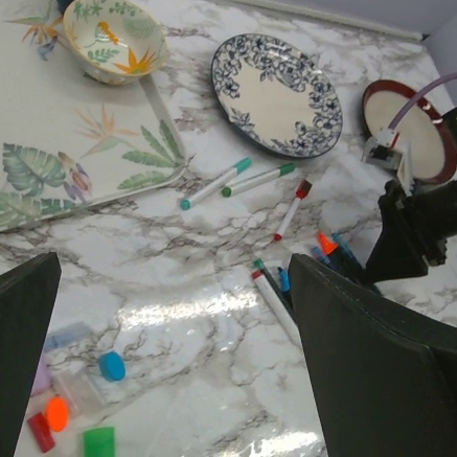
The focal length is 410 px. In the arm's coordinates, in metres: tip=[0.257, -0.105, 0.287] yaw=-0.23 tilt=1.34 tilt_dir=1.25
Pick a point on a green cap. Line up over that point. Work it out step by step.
Green cap: pixel (98, 440)
Spot straight below the gripper: (79, 351)
Error right in the picture ~ 0.023 m
Error up in the picture ~ -0.074 m
Picture right, in the arm's axes = (cos(yaw), sin(yaw)) = (cos(-0.23), sin(-0.23)) = (0.974, -0.228)
Picture up, in the arm's axes = (-sin(yaw), cos(yaw)) = (0.228, 0.974)
Move = error right * picture right + error up * picture up = 0.023 * (0.974, -0.228) + (-0.074) * (0.228, 0.974) = (0.006, -0.077) m
Goal = tip + move = (0.257, -0.105) + (0.006, -0.077) = (0.263, -0.182) m
Distance to move = sqrt(0.006**2 + (-0.077)**2) = 0.077 m
Lined up to begin with (within 0.02 m)? 0.077 >= 0.02, so no
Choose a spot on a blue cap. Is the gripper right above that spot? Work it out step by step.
Blue cap: pixel (112, 367)
Spot straight below the gripper: (79, 351)
Error right in the picture ~ 0.026 m
Error up in the picture ~ -0.015 m
Picture right, in the arm's axes = (cos(yaw), sin(yaw)) = (cos(-0.23), sin(-0.23)) = (0.974, -0.228)
Picture up, in the arm's axes = (-sin(yaw), cos(yaw)) = (0.228, 0.974)
Move = error right * picture right + error up * picture up = 0.026 * (0.974, -0.228) + (-0.015) * (0.228, 0.974) = (0.022, -0.021) m
Goal = tip + move = (0.257, -0.105) + (0.022, -0.021) = (0.279, -0.126) m
Distance to move = sqrt(0.022**2 + (-0.021)**2) = 0.030 m
Lined up (within 0.02 m)? 0.030 >= 0.02, so no
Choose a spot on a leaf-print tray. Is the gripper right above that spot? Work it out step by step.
Leaf-print tray: pixel (49, 142)
Spot straight below the gripper: (79, 351)
Error right in the picture ~ -0.058 m
Error up in the picture ~ 0.212 m
Picture right, in the arm's axes = (cos(yaw), sin(yaw)) = (cos(-0.23), sin(-0.23)) = (0.974, -0.228)
Picture up, in the arm's axes = (-sin(yaw), cos(yaw)) = (0.228, 0.974)
Move = error right * picture right + error up * picture up = -0.058 * (0.974, -0.228) + 0.212 * (0.228, 0.974) = (-0.008, 0.220) m
Goal = tip + move = (0.257, -0.105) + (-0.008, 0.220) = (0.249, 0.115) m
Distance to move = sqrt((-0.008)**2 + 0.220**2) = 0.220 m
Lined up (within 0.02 m)? 0.220 >= 0.02, so no
